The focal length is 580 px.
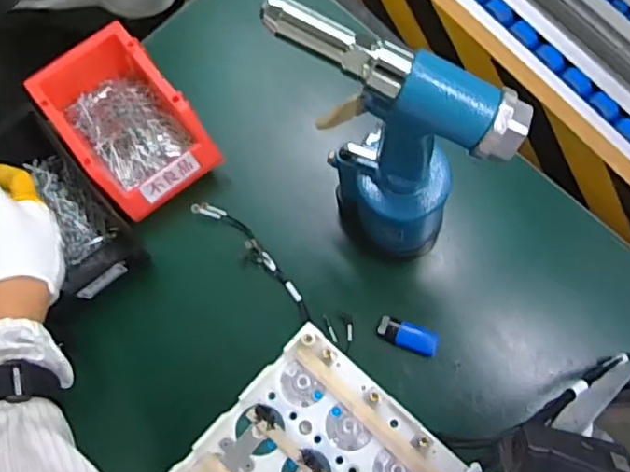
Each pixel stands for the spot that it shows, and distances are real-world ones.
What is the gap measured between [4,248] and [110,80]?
0.260 m

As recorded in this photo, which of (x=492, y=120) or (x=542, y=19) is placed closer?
(x=492, y=120)

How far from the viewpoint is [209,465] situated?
0.380m

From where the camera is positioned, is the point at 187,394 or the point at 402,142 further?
the point at 187,394

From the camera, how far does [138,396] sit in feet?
1.836

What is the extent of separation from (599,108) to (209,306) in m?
0.447

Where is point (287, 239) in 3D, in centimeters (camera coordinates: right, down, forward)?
(-2.7, 0.4, 58.7)

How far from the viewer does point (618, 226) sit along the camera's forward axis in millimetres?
591

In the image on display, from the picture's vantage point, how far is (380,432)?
0.374 meters

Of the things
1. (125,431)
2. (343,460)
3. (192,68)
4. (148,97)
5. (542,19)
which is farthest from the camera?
(542,19)

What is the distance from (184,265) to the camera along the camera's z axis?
0.579 metres

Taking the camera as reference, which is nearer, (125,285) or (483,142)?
(483,142)

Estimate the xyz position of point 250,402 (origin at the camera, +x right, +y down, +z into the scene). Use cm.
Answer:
(-4.3, 11.3, 38.8)

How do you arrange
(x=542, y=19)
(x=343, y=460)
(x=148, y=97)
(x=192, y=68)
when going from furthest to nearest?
(x=542, y=19), (x=192, y=68), (x=148, y=97), (x=343, y=460)

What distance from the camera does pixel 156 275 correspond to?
0.578 meters

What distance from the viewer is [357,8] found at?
809mm

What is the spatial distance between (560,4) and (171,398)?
3.516 feet

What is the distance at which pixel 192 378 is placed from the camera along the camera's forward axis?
1.847ft

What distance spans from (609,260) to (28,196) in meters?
0.524

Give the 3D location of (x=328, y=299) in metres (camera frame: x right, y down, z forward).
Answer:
(0.014, 0.063, 0.558)

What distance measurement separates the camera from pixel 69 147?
1.809 ft

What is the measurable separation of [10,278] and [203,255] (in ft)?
0.635

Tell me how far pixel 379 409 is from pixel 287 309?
200 millimetres
